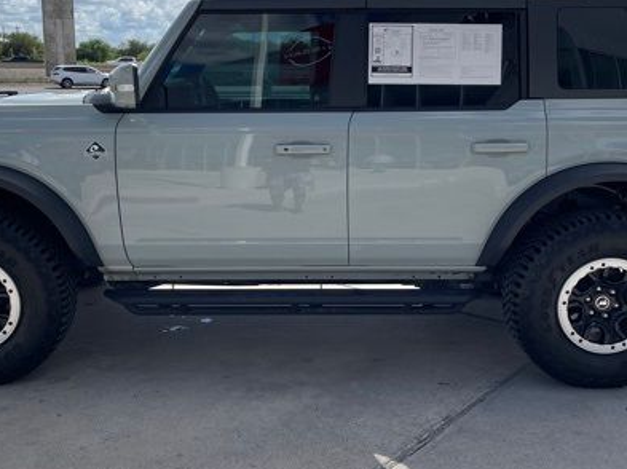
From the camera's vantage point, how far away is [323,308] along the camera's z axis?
12.4 feet

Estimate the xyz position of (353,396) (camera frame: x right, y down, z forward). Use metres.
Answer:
(0.19, 0.79, 3.71)

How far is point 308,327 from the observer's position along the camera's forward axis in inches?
186

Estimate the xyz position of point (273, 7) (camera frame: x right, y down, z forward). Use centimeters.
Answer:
(-19, -110, 365)

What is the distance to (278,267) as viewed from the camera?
12.6ft

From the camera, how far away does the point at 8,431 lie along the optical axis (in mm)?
3334

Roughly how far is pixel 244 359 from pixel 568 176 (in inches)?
76.4

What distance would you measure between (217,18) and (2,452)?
7.16 ft

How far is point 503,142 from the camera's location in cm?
363

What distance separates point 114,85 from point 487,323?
2.76 meters

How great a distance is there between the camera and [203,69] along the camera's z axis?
12.1ft

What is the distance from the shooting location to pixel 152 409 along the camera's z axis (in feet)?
11.7

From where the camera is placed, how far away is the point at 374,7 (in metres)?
3.65

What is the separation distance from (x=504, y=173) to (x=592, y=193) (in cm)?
65

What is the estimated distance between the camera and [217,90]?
12.1 feet

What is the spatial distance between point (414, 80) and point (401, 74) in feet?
0.23

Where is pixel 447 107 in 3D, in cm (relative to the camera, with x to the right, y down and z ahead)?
(64, -61, 367)

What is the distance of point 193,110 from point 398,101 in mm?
989
